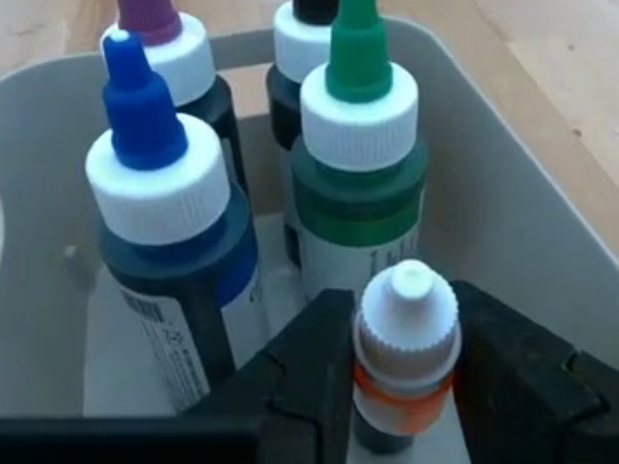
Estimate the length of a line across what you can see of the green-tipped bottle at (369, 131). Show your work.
Real size ≈ 2.8 cm
Opposite edges: (298, 139), (416, 127)
Apparent size = √((416 - 298)² + (139 - 127)²) = 119 px
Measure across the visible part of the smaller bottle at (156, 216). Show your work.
Real size ≈ 3.1 cm
Opposite edges: (100, 243), (229, 183)
Apparent size = √((229 - 100)² + (243 - 183)²) = 142 px
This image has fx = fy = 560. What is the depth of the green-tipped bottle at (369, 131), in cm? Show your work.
Distance = focal length × real size / apparent size = 560 × 2.8 / 119 = 13.2 cm
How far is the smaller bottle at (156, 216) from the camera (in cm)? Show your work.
Distance = focal length × real size / apparent size = 560 × 3.1 / 142 = 12.2 cm
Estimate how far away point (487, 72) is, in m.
0.315
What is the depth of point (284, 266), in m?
0.213
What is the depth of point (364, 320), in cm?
9.0
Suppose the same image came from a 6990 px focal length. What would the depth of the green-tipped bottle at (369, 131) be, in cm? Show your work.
Distance = focal length × real size / apparent size = 6990 × 2.8 / 119 = 164.5 cm
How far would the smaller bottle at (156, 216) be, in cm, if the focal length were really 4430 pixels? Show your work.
Distance = focal length × real size / apparent size = 4430 × 3.1 / 142 = 96.7 cm
